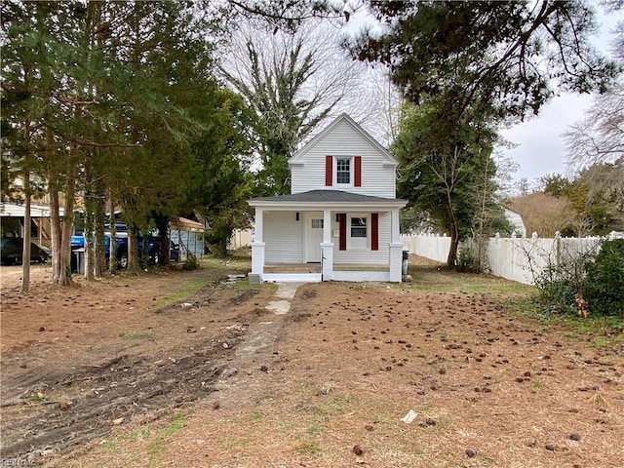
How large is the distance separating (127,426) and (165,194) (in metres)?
12.2

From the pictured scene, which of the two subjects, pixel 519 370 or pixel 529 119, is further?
pixel 529 119

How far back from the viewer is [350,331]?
21.9 ft

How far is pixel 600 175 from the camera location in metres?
20.8

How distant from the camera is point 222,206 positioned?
2055 centimetres

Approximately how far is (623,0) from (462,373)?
547 centimetres

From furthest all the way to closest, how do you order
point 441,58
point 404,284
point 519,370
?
point 404,284 > point 441,58 > point 519,370

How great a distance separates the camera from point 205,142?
1678 centimetres

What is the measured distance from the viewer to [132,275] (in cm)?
1537

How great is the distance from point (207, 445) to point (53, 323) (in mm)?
5643

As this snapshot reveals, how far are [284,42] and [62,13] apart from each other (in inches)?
819

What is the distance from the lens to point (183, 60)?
912cm

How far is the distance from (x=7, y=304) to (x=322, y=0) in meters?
8.11

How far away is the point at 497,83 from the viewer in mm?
7652

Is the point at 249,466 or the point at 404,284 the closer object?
the point at 249,466

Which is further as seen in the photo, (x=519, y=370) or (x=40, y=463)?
(x=519, y=370)

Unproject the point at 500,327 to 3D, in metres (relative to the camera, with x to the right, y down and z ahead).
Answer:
(2.91, 1.44, 7.09)

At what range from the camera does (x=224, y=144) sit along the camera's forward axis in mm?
22250

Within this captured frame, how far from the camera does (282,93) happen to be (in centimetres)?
2662

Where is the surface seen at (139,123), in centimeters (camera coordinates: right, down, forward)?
(-331, -213, 884)

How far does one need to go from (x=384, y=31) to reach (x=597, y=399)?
521 cm

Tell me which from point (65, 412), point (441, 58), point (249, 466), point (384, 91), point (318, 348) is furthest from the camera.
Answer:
point (384, 91)

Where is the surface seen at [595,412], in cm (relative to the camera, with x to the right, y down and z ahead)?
(217, 137, 352)
